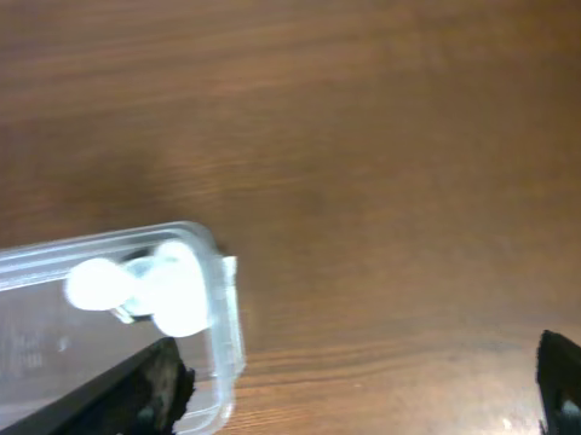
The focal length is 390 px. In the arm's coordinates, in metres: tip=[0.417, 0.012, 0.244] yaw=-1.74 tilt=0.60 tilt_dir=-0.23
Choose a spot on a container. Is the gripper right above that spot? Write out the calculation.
Container: at (39, 344)
Where the gripper would land: (333, 306)
Gap right in the image ~ -0.250 m
Gap up in the image ~ -0.035 m
Image right, in the arm's axes = (cos(yaw), sin(yaw)) = (cos(-1.74), sin(-1.74)) = (-0.168, -0.986)
Image up, in the arm's axes = (-sin(yaw), cos(yaw)) = (0.986, -0.168)
Move = gap right * image right + gap up * image up = -0.250 * (-0.168, -0.986) + (-0.035) * (0.986, -0.168) = (0.007, 0.252) m
New position = tip + move = (0.417, 0.012) + (0.007, 0.252) = (0.424, 0.264) m
Distance to move = sqrt(0.007**2 + 0.252**2) = 0.252 m
Lined up (within 0.02 m)? 0.252 >= 0.02, so no
